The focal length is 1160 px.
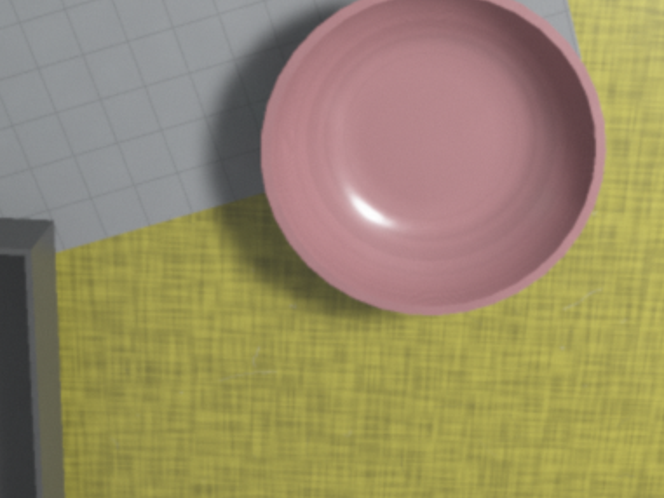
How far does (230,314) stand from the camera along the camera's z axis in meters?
0.402

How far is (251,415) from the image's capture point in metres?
0.415

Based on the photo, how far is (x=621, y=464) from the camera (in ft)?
1.372

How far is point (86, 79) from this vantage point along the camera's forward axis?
0.372 m

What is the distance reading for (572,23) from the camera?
0.360 metres

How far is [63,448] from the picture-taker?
1.384 feet

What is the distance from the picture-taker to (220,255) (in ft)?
1.293
